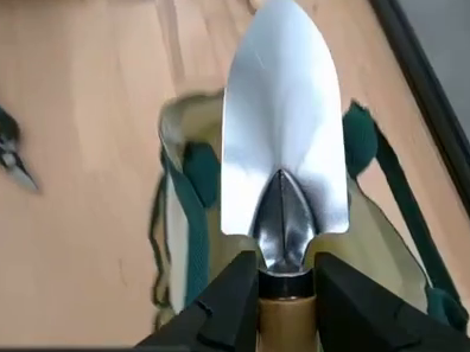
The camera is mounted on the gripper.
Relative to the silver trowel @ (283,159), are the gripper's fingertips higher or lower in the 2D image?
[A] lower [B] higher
A
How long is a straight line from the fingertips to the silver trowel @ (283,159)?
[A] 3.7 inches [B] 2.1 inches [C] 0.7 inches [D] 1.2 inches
D
